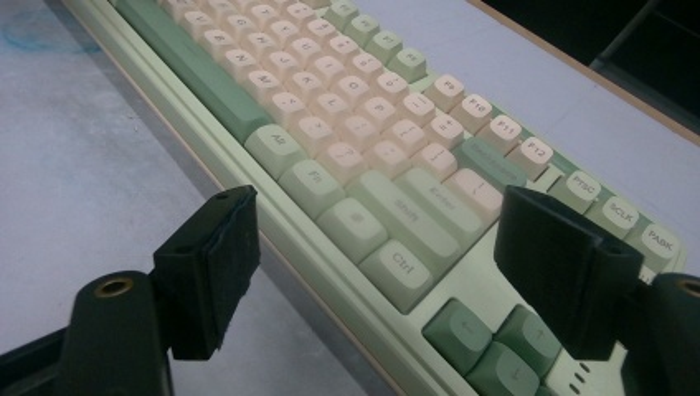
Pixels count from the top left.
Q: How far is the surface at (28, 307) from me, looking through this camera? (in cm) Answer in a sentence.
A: It's about 11.2 cm away.
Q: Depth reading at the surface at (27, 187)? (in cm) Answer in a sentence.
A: That's 13.6 cm.
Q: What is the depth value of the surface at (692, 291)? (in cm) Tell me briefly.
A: Maybe 6.3 cm.
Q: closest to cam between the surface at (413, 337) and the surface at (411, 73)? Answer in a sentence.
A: It looks like the surface at (413, 337) is nearer.
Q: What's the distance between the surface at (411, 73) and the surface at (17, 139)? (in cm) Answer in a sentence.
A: It's about 18.7 cm.
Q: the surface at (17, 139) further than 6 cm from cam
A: Yes
